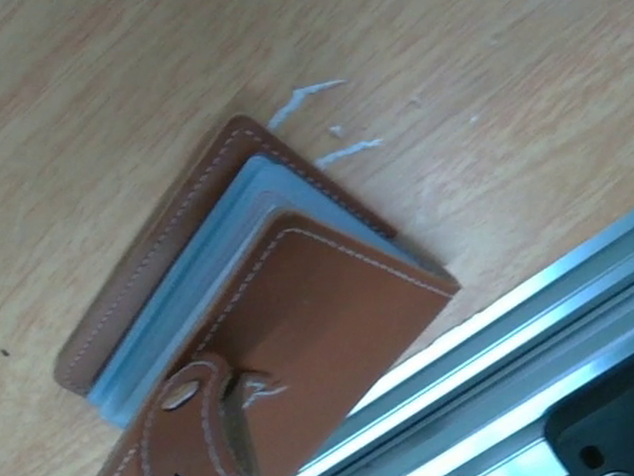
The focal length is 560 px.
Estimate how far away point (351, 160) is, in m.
0.159
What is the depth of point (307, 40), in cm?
14.6
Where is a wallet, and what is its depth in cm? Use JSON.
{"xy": [263, 299], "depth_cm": 13.4}
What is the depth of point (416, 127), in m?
0.156
